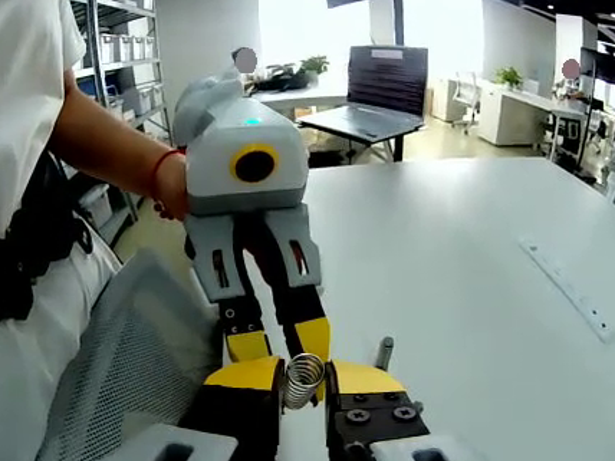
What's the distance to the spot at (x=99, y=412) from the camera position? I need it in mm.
Somewhere near 193 mm.
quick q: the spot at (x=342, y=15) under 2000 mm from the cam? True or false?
false
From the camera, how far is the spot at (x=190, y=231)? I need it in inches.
7.2 in, roughly.
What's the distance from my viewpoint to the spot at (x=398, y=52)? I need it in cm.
Depth: 82.1 cm.
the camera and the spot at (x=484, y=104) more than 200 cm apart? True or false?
true
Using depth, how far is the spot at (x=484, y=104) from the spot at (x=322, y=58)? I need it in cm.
224.0 cm or so.
